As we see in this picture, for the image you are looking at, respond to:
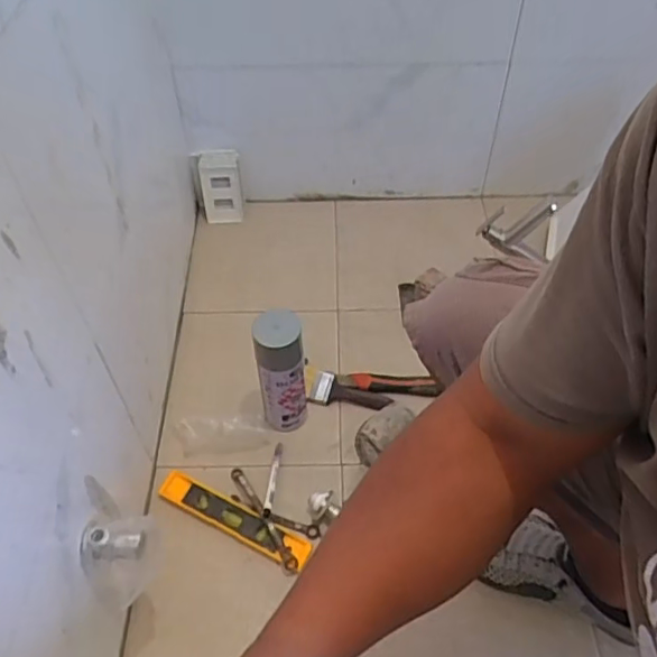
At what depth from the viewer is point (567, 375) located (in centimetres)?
32.5

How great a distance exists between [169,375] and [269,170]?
47.2cm

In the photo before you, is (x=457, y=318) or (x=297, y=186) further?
(x=297, y=186)

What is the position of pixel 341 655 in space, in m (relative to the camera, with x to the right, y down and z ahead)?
(0.008, 0.204, 0.390)

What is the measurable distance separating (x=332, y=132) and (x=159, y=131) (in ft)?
1.064

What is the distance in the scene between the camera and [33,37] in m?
0.956

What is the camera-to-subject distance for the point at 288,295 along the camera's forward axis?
1180 mm

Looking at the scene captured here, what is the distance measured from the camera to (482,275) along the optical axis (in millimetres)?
569

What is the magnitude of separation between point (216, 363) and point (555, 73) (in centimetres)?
78.2

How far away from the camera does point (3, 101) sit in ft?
3.378

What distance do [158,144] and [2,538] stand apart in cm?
88.1

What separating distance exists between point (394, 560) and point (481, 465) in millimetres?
80

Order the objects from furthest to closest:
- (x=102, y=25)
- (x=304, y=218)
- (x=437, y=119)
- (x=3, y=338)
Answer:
(x=304, y=218)
(x=437, y=119)
(x=102, y=25)
(x=3, y=338)

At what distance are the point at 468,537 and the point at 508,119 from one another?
0.987 metres

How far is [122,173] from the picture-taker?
114.8cm

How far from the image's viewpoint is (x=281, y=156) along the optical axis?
121.5cm

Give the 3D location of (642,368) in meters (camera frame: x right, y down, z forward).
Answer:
(0.146, 0.018, 0.290)

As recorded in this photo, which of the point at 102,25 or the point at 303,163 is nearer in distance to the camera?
the point at 102,25

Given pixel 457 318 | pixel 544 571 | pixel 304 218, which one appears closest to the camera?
pixel 457 318

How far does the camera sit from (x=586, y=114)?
116.8 centimetres

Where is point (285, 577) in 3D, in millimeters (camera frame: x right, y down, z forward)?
(-55, 317, 796)

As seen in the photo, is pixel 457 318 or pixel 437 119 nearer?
pixel 457 318

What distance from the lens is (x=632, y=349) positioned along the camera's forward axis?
0.286 m
